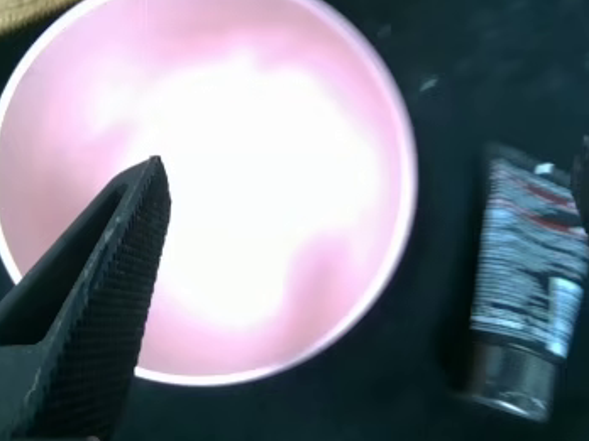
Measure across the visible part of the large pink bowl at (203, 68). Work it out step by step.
Actual span ≈ 14.8 cm
Edges: (38, 40), (375, 299)
Apparent span = √((375 − 38)² + (299 − 40)²) = 425 px
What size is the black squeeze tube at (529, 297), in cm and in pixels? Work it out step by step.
Actual span ≈ 12.6 cm
Edges: (519, 414), (541, 163)
Apparent span = √((541 − 519)² + (414 − 163)²) = 252 px
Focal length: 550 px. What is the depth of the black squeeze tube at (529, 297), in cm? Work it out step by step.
Distance from the camera = focal length × actual span / apparent span = 550 × 12.6 / 252 = 27.5 cm
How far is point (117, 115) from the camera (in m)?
0.23
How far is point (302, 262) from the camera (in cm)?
25.4
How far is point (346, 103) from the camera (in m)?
0.23
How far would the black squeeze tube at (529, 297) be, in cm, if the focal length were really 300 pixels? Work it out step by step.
Distance from the camera = focal length × actual span / apparent span = 300 × 12.6 / 252 = 15.0 cm
